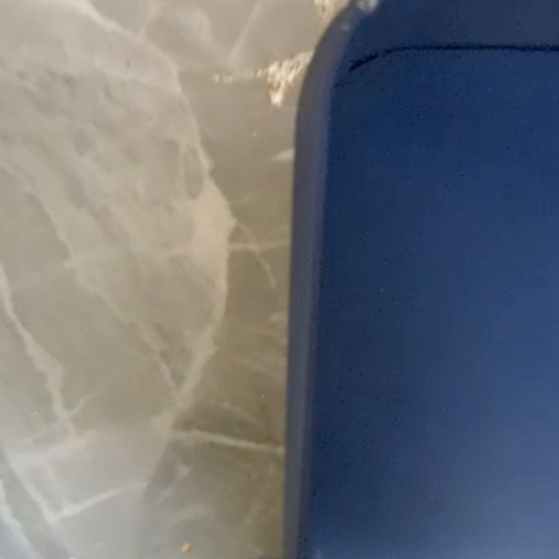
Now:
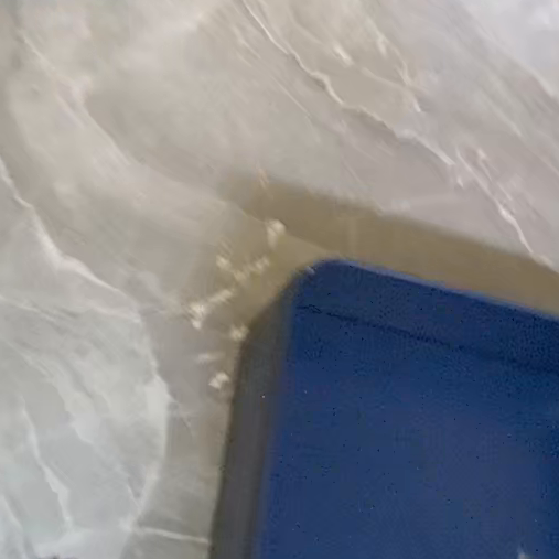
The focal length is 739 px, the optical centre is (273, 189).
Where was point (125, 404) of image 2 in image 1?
[156, 229]
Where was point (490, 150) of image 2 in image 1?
out of view
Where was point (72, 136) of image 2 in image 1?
out of view
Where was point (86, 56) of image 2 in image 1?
out of view
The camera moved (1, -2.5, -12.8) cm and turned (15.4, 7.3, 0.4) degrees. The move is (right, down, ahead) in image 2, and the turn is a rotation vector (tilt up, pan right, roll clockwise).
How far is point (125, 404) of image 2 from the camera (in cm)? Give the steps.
Same point in image 1: (156, 229)
Lens distortion: small, but non-square pixels can throw off triangulation
Depth by eye: about 28.1 cm
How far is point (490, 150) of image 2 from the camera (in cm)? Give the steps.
Same point in image 1: out of view, so can't triangulate
Depth by eye: about 39.4 cm
